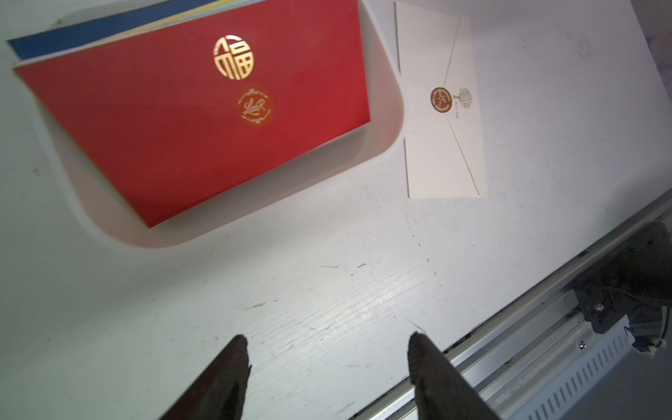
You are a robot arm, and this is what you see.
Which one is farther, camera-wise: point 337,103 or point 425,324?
point 425,324
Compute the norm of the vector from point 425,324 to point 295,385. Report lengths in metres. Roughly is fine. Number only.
0.14
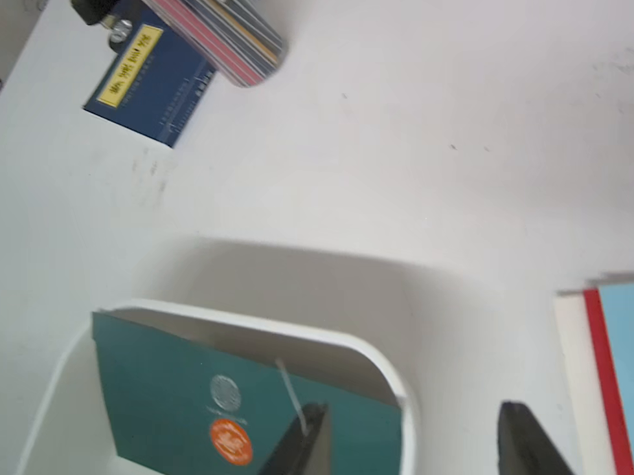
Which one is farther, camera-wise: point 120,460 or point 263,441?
point 120,460
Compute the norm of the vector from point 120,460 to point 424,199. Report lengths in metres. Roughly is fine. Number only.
0.29
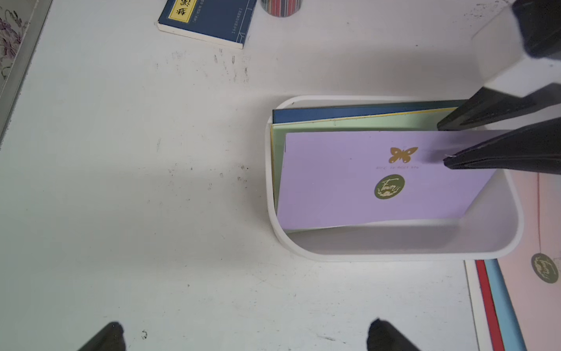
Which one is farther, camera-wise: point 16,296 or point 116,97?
point 116,97
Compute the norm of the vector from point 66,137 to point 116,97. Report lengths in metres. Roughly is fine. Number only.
0.08
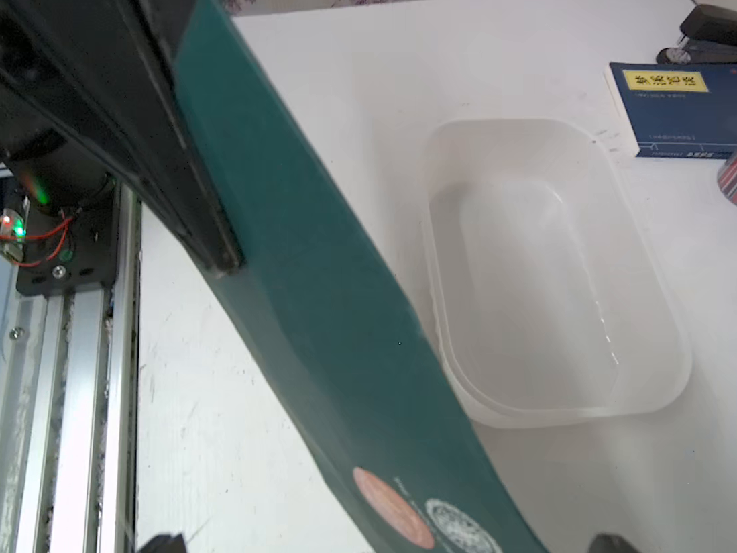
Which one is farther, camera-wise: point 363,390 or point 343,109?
point 343,109
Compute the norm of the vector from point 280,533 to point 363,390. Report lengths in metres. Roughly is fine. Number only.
0.23
